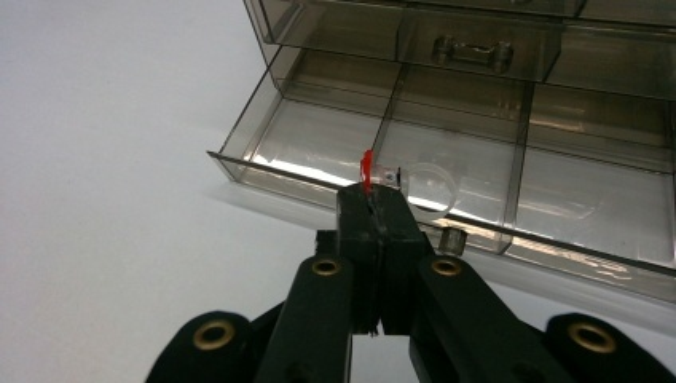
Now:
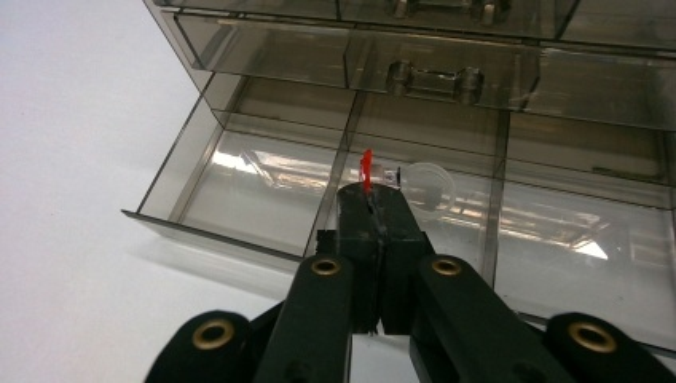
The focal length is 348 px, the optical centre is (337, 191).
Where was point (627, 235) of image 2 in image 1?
[634, 198]
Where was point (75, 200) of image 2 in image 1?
[157, 151]
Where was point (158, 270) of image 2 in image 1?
[227, 208]
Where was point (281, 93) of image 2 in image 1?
[331, 69]
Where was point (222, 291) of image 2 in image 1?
[281, 226]
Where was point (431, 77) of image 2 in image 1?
[468, 50]
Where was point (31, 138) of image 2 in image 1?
[117, 100]
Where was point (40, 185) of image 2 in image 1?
[127, 139]
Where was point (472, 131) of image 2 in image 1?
[500, 105]
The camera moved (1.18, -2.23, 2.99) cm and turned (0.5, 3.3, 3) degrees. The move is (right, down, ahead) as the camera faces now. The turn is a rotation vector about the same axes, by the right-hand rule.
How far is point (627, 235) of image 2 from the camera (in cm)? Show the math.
Same point in image 1: (634, 198)
Lens distortion: small
With the camera's turn undone = (634, 198) rotated by (-0.5, -3.3, -3) degrees = (601, 186)
Disparity in y = 186 - 235 = -49 px
Pixels from centre = 186 - 191 = -5 px
Depth = (focal length × move down - pixels from centre × move ahead) / disparity = (348 × (-2.23) - (-5) × 2.99) / (-49) = (-776.04 - (-14.95)) / (-49) = -761.09 / (-49) = 15.5 cm
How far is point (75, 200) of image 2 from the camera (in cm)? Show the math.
Same point in image 1: (157, 151)
Lens distortion: small
With the camera's turn undone = (157, 151) rotated by (-0.5, -3.3, -3) degrees = (129, 163)
Disparity in x = 129 - 75 = 54 px
Pixels from centre = 129 - 337 = -208 px
Depth = (focal length × move right - pixels from centre × move ahead) / disparity = (348 × 1.18 - (-208) × 2.99) / 54 = (410.64 - (-621.92)) / 54 = 1032.56 / 54 = 19.1 cm
